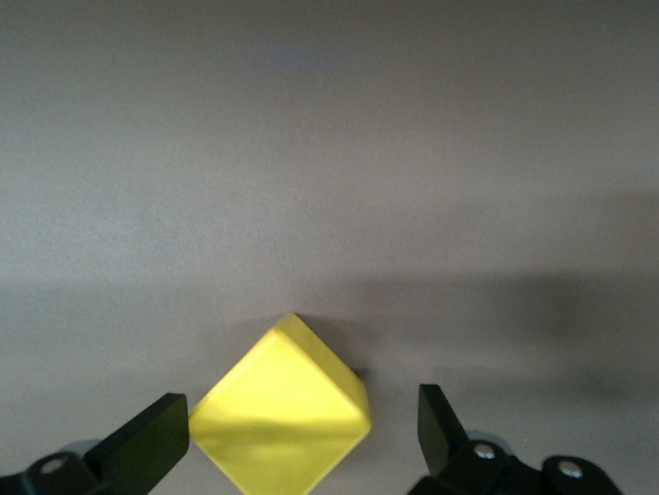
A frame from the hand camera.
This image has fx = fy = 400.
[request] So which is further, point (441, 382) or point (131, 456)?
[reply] Point (441, 382)
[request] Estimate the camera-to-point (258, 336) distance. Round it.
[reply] 19 centimetres
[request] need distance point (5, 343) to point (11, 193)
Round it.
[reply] 7 centimetres
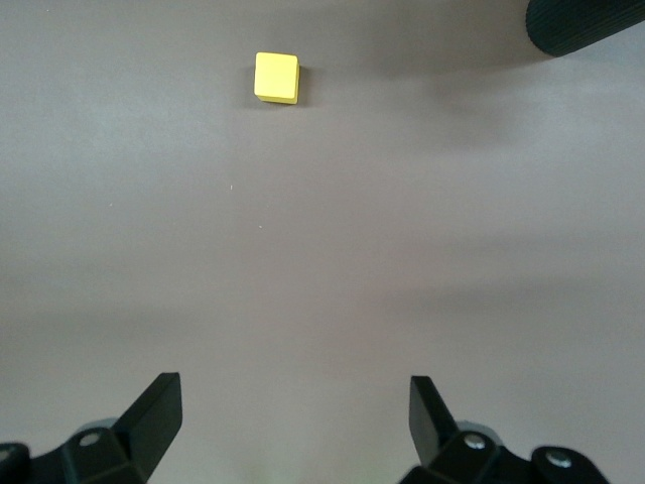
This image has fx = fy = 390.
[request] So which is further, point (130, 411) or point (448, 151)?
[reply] Point (448, 151)
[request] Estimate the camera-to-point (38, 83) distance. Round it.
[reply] 52 centimetres
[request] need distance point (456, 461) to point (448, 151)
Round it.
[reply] 50 centimetres
